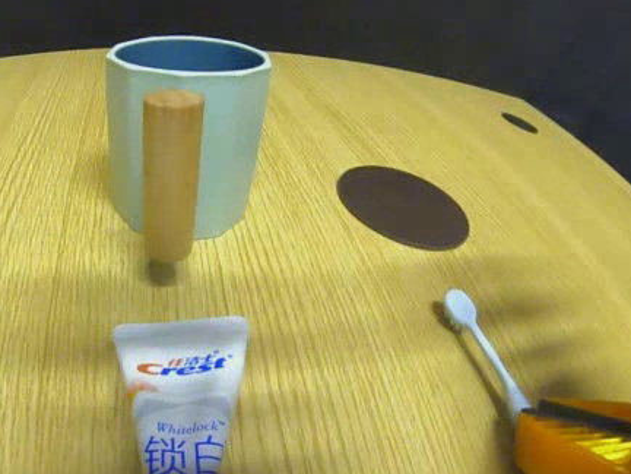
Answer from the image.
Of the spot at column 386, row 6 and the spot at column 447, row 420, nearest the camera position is the spot at column 447, row 420.
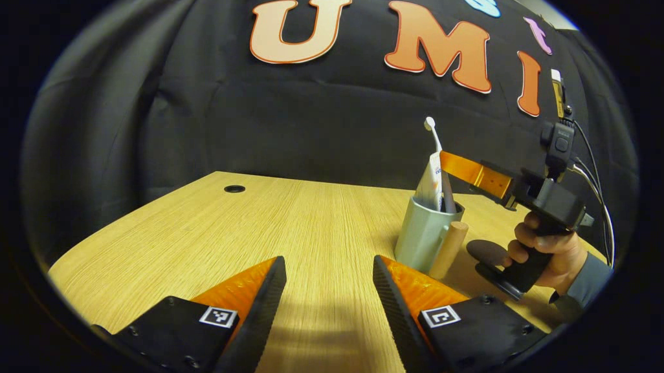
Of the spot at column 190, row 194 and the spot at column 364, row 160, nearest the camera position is the spot at column 190, row 194.
